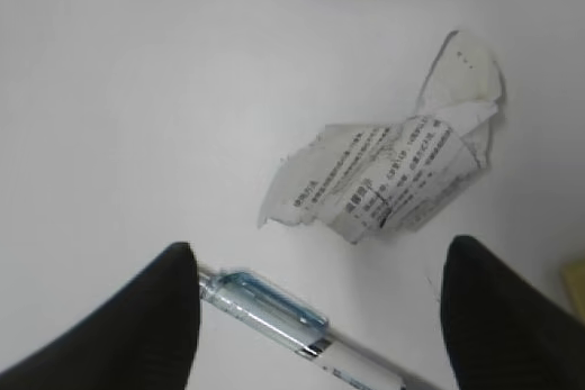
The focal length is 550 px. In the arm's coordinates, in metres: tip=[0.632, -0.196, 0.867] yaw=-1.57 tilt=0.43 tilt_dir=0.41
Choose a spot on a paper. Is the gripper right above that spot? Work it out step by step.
Paper: at (387, 175)
Going straight down, the gripper lands at: (346, 243)
Error right in the picture: about 0.013 m
Error up in the picture: about 0.020 m
Picture right, in the arm's axes = (cos(yaw), sin(yaw)) = (cos(-1.57), sin(-1.57)) = (0.001, -1.000)
Picture up, in the arm's axes = (-sin(yaw), cos(yaw)) = (1.000, 0.001)
Move = error right * picture right + error up * picture up = 0.013 * (0.001, -1.000) + 0.020 * (1.000, 0.001) = (0.020, -0.013) m
Goal = tip + move = (0.632, -0.196) + (0.020, -0.013) = (0.652, -0.209) m
Distance to move = sqrt(0.020^2 + (-0.013)^2) = 0.024 m
Lined up (within 0.02 m)? 0.024 >= 0.02, so no
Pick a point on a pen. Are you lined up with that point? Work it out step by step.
Pen: at (304, 338)
Going straight down, the gripper lands at: (346, 243)
Error right in the picture: about -0.020 m
Error up in the picture: about -0.042 m
Picture right, in the arm's axes = (cos(yaw), sin(yaw)) = (cos(-1.57), sin(-1.57)) = (0.001, -1.000)
Picture up, in the arm's axes = (-sin(yaw), cos(yaw)) = (1.000, 0.001)
Move = error right * picture right + error up * picture up = -0.020 * (0.001, -1.000) + (-0.042) * (1.000, 0.001) = (-0.042, 0.020) m
Goal = tip + move = (0.632, -0.196) + (-0.042, 0.020) = (0.590, -0.176) m
Distance to move = sqrt((-0.042)^2 + 0.020^2) = 0.047 m
Lined up (within 0.02 m)? 0.047 >= 0.02, so no
